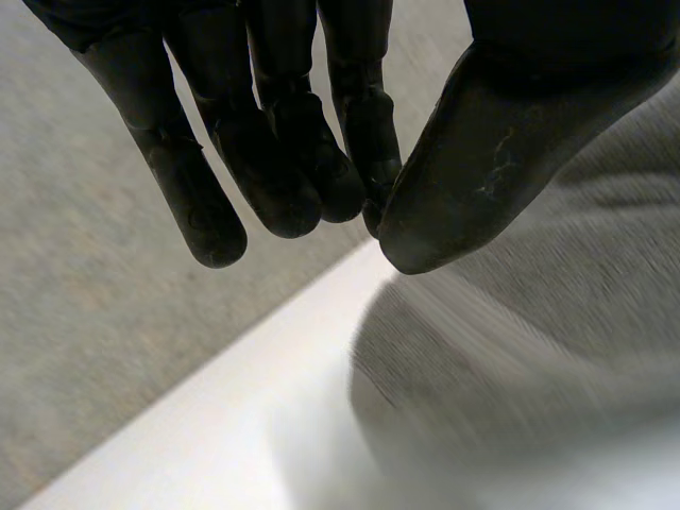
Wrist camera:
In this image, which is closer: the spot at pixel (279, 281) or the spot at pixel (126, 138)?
The spot at pixel (126, 138) sits closer.
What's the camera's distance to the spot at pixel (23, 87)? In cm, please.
About 42.7 centimetres.
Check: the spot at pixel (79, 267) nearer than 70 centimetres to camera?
yes
